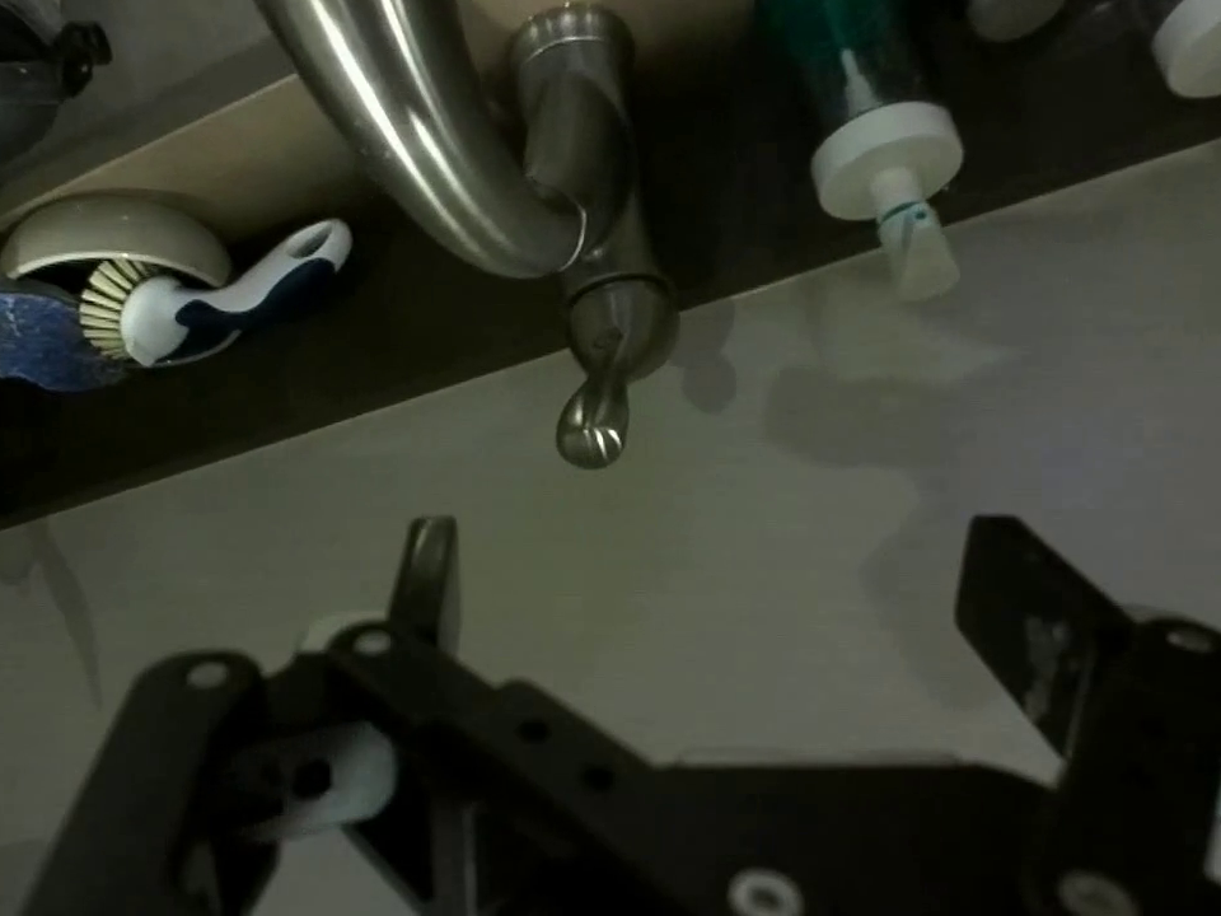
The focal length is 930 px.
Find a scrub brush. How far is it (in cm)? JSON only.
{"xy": [157, 322], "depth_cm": 52.4}
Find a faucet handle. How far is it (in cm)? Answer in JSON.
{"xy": [620, 319], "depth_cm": 38.2}
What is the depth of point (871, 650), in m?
0.429
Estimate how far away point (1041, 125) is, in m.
0.430
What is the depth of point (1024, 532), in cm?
14.7
